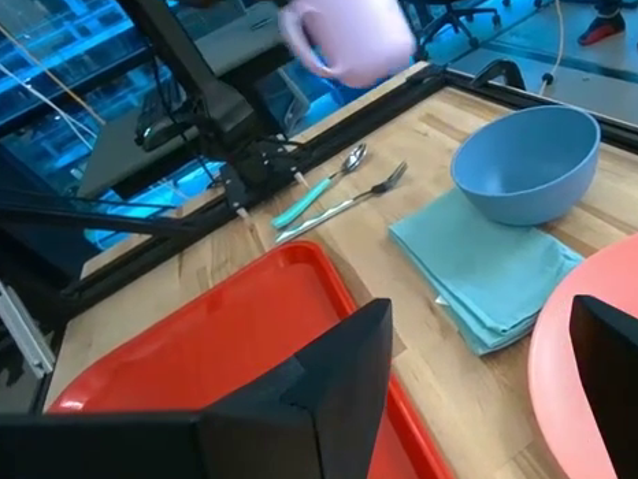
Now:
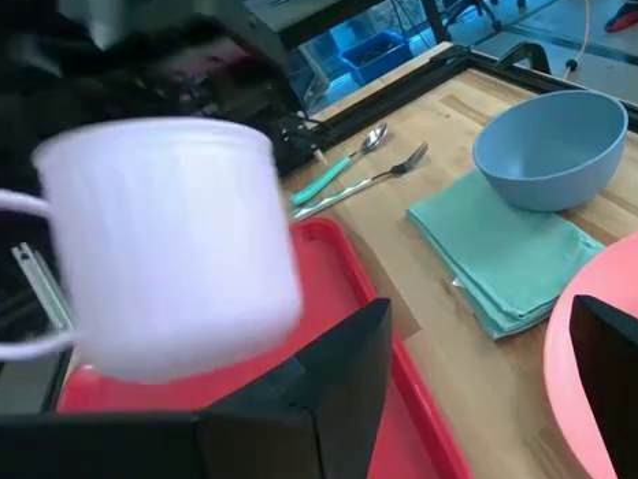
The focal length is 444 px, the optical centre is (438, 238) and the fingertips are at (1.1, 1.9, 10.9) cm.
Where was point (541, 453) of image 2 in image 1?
[529, 468]
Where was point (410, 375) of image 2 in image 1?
[396, 396]
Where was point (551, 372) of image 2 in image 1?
[536, 388]
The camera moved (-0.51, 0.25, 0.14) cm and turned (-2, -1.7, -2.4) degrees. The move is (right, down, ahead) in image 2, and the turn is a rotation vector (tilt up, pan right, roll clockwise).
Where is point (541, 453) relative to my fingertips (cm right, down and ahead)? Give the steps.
Match in image 1: (529, 468)
Lens distortion: small
Without the rotation = (529, 468) rotated by (2, 1.7, 2.4) degrees = (532, 454)
Disparity in x = 532 − 541 = -9 px, too small to triangulate
Depth by eye ≈ 28.8 cm
Right of the camera ≈ 6.7 cm
Down from the camera ≈ 14.1 cm
Offset = (right, down, depth) − fingertips = (6.7, 14.1, 28.8) − (1.1, 1.9, 10.9) = (5.6, 12.2, 17.9) cm
Between the fingers? no
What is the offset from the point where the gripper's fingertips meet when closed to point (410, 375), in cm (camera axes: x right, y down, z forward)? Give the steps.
Match in image 1: (396, 396)
Lens distortion: small
Without the rotation = (396, 396) rotated by (2, 1.7, 2.4) degrees = (404, 377)
Disparity in x = 404 − 410 = -6 px, too small to triangulate
Depth by eye ≈ 34.6 cm
Right of the camera = (x − centre x) × depth ÷ focal length = (410 − 438) × 34.6 ÷ 444 = -2.2 cm
Down from the camera = (y − centre y) × depth ÷ focal length = (375 − 238) × 34.6 ÷ 444 = 10.7 cm
Offset = (right, down, depth) − fingertips = (-2.2, 10.7, 34.6) − (1.1, 1.9, 10.9) = (-3.3, 8.8, 23.7) cm
Between the fingers? no
